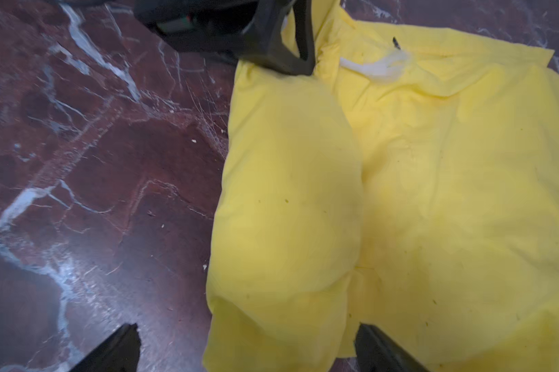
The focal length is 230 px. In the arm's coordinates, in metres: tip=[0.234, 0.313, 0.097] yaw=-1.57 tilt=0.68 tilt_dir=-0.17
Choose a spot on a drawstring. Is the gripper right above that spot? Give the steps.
Drawstring: pixel (374, 68)
Where the gripper would land: (234, 295)
Offset right in the picture ≈ 0.118 m
Offset up in the picture ≈ 0.181 m
Picture right, in the arm's axes = (cos(yaw), sin(yaw)) = (cos(-1.57), sin(-1.57)) = (0.001, -1.000)
Picture up, in the arm's axes = (-sin(yaw), cos(yaw)) = (1.000, 0.001)
Move = offset right × picture right + offset up × picture up = 0.118 × (0.001, -1.000) + 0.181 × (1.000, 0.001) = (0.181, -0.118) m
Target = tip + move = (0.234, 0.313) + (0.181, -0.118) = (0.415, 0.195) m
Distance to move = √(0.181² + (-0.118)²) = 0.216 m
Lined up (within 0.02 m)? 0.216 ≥ 0.02, so no
